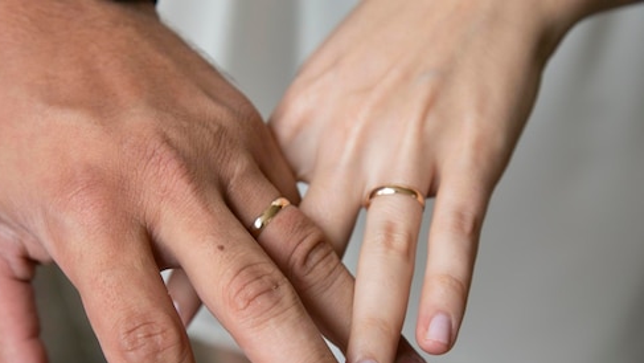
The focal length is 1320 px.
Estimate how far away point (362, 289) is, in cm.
41.6
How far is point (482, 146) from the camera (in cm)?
43.2
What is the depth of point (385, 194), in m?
0.436
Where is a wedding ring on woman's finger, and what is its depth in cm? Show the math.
Pixel: (394, 191)
Edges: (370, 192), (425, 198)
Span in pixels = √((425 - 370)² + (198 - 192)²) = 55 px
Real span ≈ 1.8 cm
Depth = focal length × real span / span in pixels = 1320 × 1.8 / 55 = 43.2 cm
